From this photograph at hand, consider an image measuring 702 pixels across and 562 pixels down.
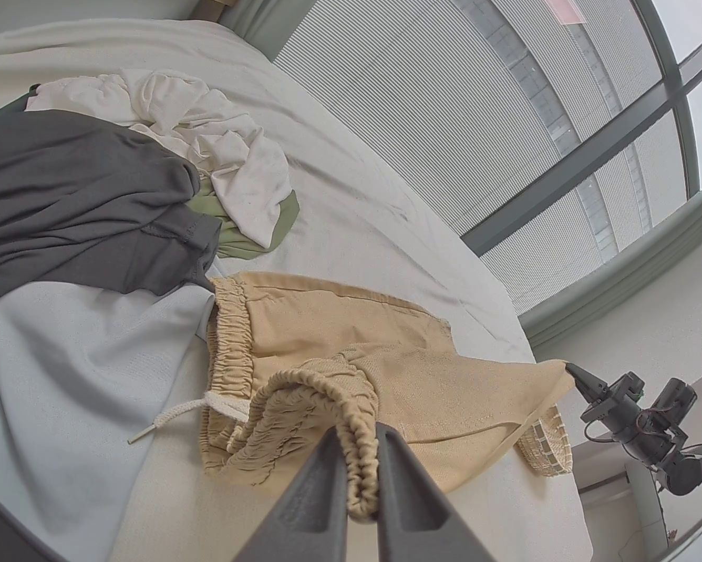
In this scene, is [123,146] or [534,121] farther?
[534,121]

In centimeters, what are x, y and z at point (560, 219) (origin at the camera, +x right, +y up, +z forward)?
(115.7, 34.5, 125.2)

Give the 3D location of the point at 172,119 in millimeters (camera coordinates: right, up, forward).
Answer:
(-190, 171, 231)

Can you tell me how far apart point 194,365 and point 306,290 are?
129mm

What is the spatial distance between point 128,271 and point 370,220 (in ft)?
1.52

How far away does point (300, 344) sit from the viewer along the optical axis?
0.22 metres

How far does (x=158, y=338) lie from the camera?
0.16m

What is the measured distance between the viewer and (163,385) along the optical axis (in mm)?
156

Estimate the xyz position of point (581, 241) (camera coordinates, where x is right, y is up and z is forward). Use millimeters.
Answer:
(1391, 244, 1325)

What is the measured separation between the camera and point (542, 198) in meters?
1.17

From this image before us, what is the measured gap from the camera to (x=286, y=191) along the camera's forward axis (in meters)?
0.37

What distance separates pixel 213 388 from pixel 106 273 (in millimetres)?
103

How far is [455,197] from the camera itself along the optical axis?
133.4 centimetres

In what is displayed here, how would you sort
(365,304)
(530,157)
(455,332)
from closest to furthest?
(365,304), (455,332), (530,157)

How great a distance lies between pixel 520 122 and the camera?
1.06 meters

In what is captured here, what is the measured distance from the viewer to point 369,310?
34.4 centimetres

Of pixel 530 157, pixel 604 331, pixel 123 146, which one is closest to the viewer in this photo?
pixel 123 146

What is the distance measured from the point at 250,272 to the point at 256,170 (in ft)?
0.48

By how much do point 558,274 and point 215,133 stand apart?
6.328 feet

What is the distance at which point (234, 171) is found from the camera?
28.6 centimetres

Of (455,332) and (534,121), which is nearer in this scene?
(455,332)

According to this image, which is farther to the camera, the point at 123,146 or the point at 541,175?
the point at 541,175

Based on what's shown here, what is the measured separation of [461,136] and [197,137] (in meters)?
1.23
